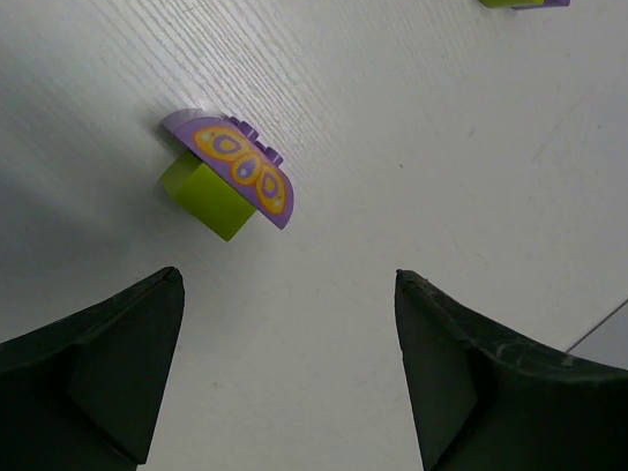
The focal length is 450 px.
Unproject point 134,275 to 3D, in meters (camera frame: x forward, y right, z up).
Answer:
(0.211, -0.085, -0.019)

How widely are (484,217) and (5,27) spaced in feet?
0.896

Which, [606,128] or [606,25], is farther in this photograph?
[606,128]

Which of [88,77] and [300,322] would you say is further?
[300,322]

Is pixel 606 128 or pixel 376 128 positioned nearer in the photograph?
pixel 376 128

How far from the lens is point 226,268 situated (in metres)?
0.231

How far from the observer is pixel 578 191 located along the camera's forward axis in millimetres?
335

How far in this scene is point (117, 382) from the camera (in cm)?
9.8

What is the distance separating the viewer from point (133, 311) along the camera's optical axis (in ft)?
0.350

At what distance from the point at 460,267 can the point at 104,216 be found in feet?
0.731

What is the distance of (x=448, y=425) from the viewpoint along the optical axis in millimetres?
93

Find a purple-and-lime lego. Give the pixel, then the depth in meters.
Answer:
(229, 174), 0.182 meters

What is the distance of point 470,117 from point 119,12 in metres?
0.193

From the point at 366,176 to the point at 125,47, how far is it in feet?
0.437

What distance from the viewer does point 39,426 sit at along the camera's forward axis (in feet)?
0.228

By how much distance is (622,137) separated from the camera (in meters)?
0.335

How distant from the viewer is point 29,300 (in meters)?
0.195

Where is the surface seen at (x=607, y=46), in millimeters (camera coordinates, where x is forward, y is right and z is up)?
(295, 192, 123)
